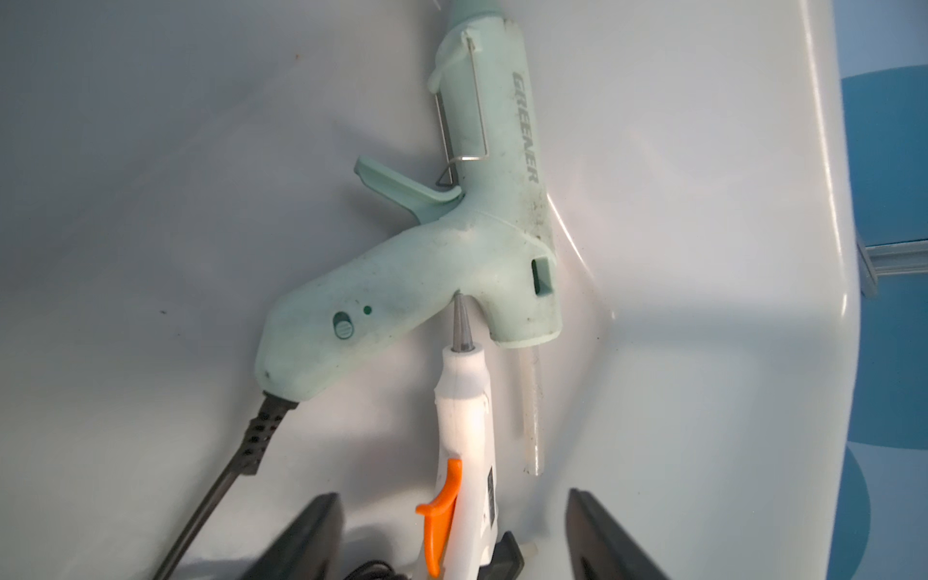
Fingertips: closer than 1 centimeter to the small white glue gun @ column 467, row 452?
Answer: No
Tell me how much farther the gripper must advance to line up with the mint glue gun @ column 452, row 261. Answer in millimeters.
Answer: 63 millimeters
